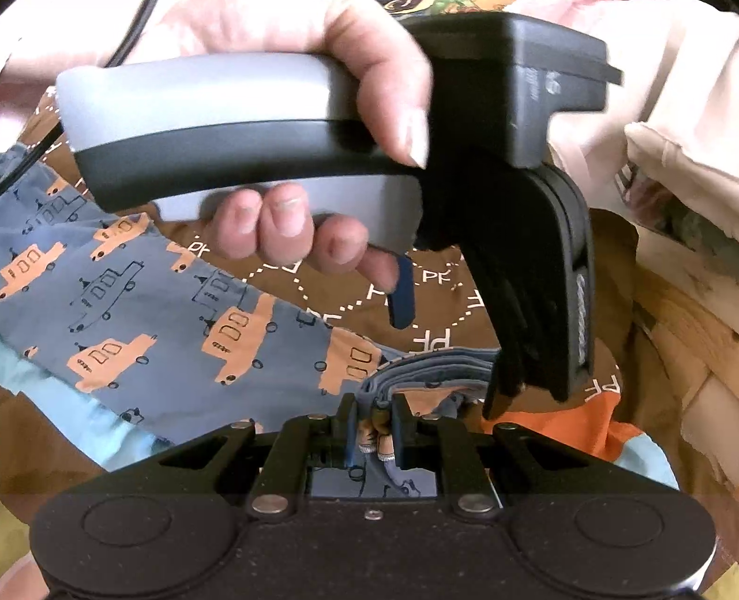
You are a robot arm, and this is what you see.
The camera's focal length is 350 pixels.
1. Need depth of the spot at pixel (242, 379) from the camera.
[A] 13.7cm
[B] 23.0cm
B
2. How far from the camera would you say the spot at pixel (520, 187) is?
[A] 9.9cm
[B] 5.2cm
A
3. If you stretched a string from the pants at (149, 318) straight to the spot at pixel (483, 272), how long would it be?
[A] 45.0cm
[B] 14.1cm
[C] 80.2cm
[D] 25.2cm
D
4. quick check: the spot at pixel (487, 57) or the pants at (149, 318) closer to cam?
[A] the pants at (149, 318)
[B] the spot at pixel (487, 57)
B
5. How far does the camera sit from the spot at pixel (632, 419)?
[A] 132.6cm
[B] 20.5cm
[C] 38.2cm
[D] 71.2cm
B
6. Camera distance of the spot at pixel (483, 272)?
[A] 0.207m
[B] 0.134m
B
